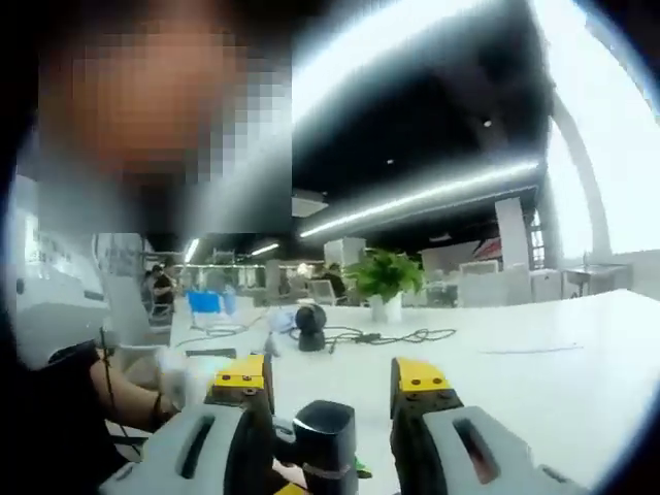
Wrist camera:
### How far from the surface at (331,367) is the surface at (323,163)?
~3.01 metres

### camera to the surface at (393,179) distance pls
~3.52 metres

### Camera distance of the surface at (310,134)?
~2.36 metres

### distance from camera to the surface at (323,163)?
~3.00 metres

